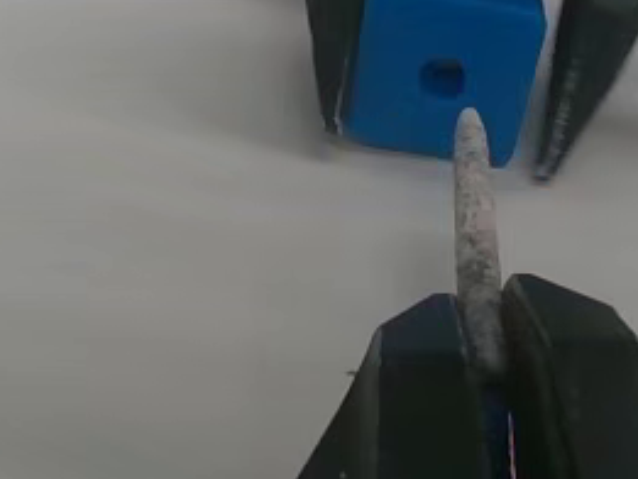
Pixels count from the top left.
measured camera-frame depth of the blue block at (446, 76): 16.0 cm.
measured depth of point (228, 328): 13.0 cm.
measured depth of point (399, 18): 15.2 cm.
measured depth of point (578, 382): 7.4 cm.
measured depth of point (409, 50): 15.5 cm.
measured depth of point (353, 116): 16.3 cm.
